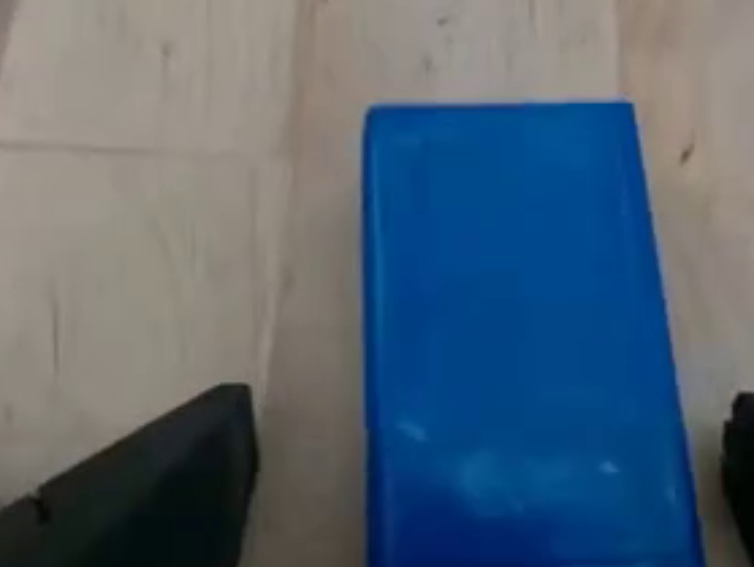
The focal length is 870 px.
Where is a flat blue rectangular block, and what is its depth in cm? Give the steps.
Location: (527, 354)
Endpoints: (364, 372), (670, 354)
Span in pixels = sqrt((670 - 364)**2 + (372 - 354)**2) = 307 px
Real span ~ 3.4 cm
Depth = focal length * real span / span in pixels = 870 * 3.4 / 307 = 9.6 cm
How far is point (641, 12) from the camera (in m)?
0.136
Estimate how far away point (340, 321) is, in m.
0.117
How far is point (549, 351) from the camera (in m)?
0.097
